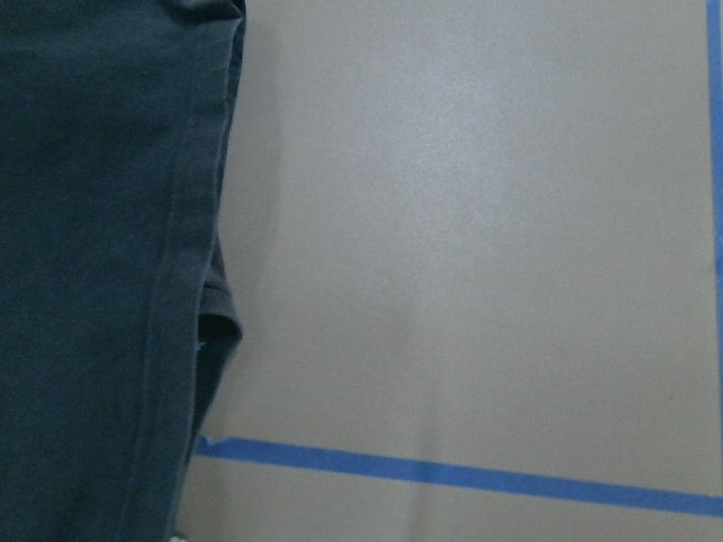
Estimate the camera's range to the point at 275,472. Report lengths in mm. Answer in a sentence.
Seen from the camera, the point at 275,472 lies at a depth of 235 mm.
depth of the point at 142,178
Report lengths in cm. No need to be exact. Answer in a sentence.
The point at 142,178 appears at a camera distance of 25 cm.
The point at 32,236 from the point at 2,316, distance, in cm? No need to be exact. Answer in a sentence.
As the crow flies, the point at 32,236 to the point at 2,316 is 4 cm.
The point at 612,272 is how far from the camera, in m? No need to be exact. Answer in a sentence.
The range from the camera to the point at 612,272 is 0.28 m.
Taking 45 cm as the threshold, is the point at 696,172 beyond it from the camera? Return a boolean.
false
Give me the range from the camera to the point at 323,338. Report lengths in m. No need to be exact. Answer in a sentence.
The camera sees the point at 323,338 at a depth of 0.25 m.
